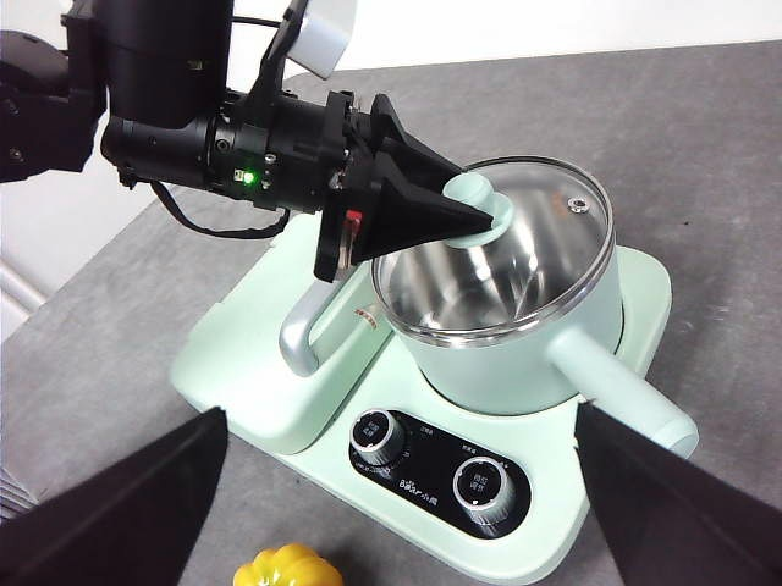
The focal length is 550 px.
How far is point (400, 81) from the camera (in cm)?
86.3
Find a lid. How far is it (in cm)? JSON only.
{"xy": [550, 208], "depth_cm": 35.0}
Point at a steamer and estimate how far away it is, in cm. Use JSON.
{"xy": [513, 354], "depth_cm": 31.2}
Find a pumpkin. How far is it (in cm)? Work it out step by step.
Position in the image: (287, 568)
Opposite edges: (243, 564), (331, 564)
Span in pixels = 331 - 243 = 88 px
Physical span ≈ 6.2 cm
Depth = focal length × physical span / span in pixels = 550 × 6.2 / 88 = 38.8 cm
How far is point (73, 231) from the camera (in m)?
1.422
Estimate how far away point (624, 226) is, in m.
0.501
